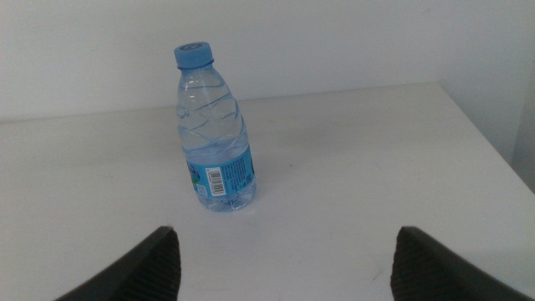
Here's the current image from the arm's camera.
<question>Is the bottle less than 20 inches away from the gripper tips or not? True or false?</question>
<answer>true</answer>
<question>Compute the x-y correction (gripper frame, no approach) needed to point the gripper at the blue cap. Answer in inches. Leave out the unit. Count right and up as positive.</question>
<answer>[-2.7, 1.5]</answer>
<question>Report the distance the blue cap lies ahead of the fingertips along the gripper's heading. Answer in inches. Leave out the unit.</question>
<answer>8.7</answer>
